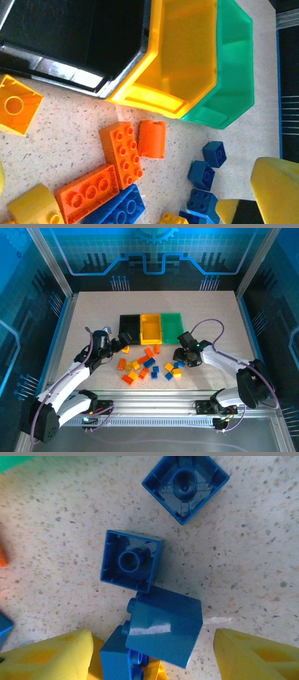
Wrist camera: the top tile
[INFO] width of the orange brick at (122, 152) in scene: 35mm
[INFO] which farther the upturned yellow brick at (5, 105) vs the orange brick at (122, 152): The orange brick
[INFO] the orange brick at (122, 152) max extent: 66mm
